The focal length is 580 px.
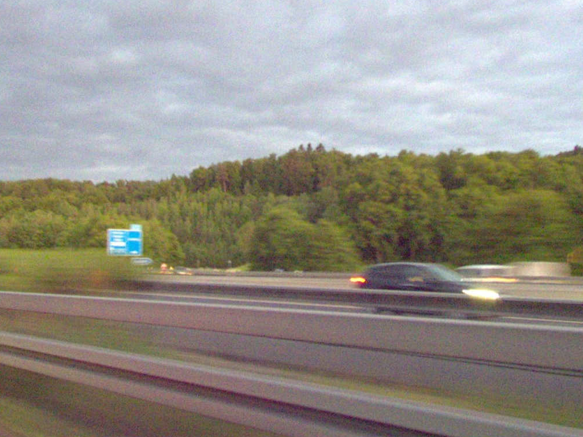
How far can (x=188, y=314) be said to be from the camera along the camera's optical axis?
323 inches

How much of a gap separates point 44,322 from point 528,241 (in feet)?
180

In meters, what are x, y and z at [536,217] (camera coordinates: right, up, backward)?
(22.61, 0.01, -54.14)

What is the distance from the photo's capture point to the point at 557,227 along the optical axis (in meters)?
52.3

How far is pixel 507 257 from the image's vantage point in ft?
180

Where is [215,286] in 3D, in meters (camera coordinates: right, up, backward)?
(-1.09, -0.94, -8.10)

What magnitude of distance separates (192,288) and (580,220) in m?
53.8

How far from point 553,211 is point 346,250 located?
78.4 ft

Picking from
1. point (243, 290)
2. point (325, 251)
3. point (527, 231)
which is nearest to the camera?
point (243, 290)

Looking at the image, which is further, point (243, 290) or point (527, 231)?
point (527, 231)

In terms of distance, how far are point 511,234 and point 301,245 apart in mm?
26621

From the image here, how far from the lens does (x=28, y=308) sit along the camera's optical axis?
5.90 meters

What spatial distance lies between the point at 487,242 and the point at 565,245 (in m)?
7.16

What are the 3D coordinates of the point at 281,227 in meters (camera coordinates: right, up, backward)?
(-1.37, -1.23, -75.73)

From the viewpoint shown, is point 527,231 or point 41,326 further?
point 527,231

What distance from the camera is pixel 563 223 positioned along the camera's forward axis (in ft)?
181

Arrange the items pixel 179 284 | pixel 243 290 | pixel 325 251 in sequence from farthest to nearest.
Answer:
pixel 325 251, pixel 179 284, pixel 243 290

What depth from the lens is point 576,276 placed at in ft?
128

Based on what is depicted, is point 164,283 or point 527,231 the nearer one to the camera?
point 164,283

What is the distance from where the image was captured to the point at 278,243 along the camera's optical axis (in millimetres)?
75898

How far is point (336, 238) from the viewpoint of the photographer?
71.9m

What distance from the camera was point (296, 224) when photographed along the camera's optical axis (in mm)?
78232

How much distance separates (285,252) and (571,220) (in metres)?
33.8
